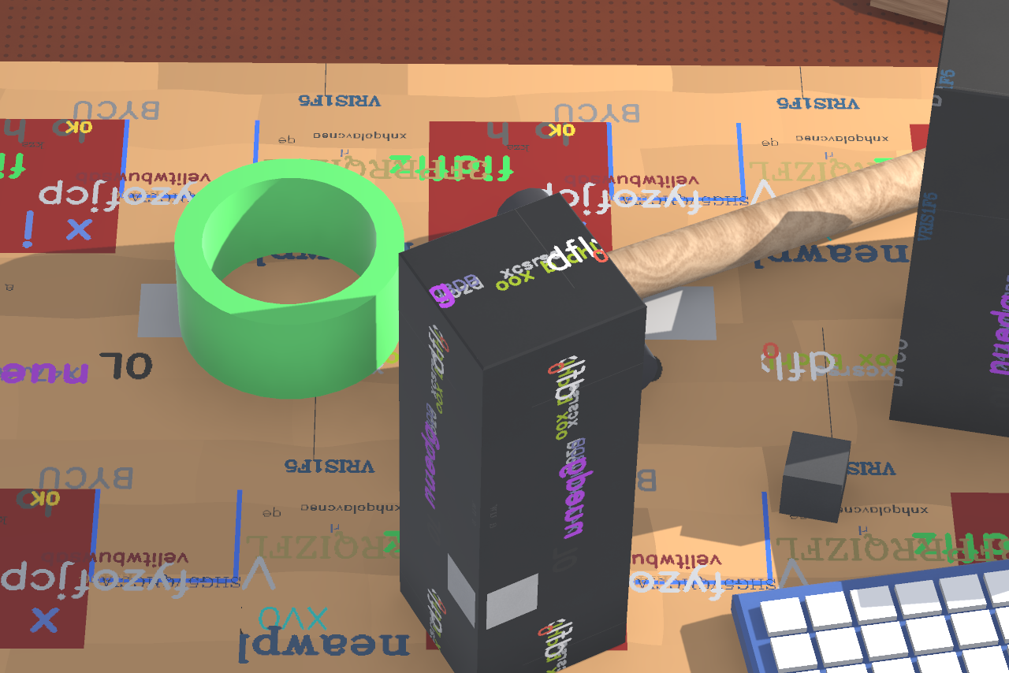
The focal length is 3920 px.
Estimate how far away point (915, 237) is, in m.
1.619
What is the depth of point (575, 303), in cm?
146.7
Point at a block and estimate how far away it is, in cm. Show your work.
Position in the image: (814, 477)
Edge pixels: (807, 518), (821, 435)
Apparent size = sqrt((821 - 807)^2 + (518 - 435)^2) = 84 px
True size: about 3.6 cm
Distance = focal length * true size / apparent size = 3920 * 3.6 / 84 = 168.0 cm
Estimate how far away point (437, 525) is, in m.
1.558
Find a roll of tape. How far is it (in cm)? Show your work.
Position in the image: (281, 224)
Edge pixels: (289, 158), (289, 398)
Apparent size = 398 - 158 = 240 px
True size: about 11.0 cm
Distance = focal length * true size / apparent size = 3920 * 11.0 / 240 = 179.7 cm
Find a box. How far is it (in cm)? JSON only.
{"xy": [518, 440], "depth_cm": 148.6}
